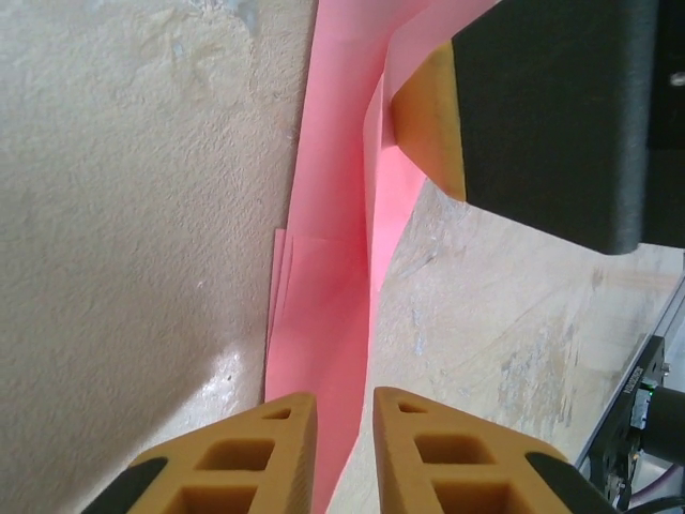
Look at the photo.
**Distance of pixel (32, 34) from the lens?
(A) 14.3 cm
(B) 3.9 cm
(C) 2.1 cm
(D) 7.5 cm**
D

**Tell me if pixel (103, 387) is farther away than pixel (655, 257).
(A) No
(B) Yes**
A

**Pixel (165, 194) is how far from the camera?
(A) 9.3 cm
(B) 4.9 cm**
A

**Find the depth of pixel (28, 457).
(A) 15.7 cm
(B) 11.2 cm
(C) 8.0 cm**
C

**Is pixel (566, 94) less than 6 cm out from the lens?
(A) No
(B) Yes**
A

**Tell me how far into the scene pixel (112, 303) sits, measured from the camera.
(A) 4.9 cm
(B) 8.8 cm**
B

